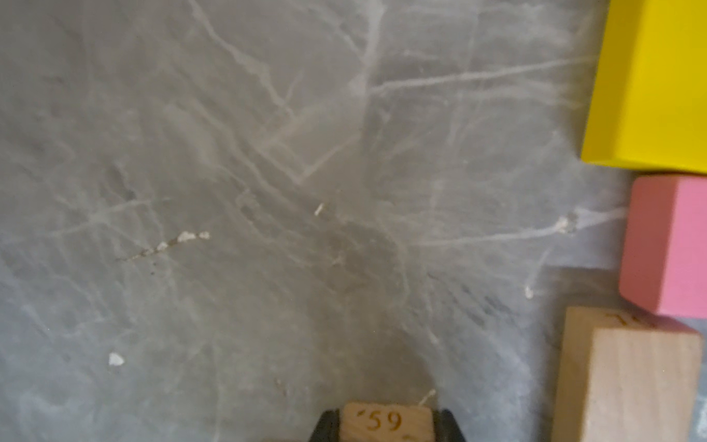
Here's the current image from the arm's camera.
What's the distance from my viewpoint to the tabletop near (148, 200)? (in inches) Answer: 4 in
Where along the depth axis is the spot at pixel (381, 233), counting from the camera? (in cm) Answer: 9 cm
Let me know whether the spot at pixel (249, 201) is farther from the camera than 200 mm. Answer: No
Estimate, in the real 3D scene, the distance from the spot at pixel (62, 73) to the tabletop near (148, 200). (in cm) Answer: 4 cm
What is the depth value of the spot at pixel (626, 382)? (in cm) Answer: 7 cm
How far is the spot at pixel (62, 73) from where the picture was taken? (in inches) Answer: 4 in
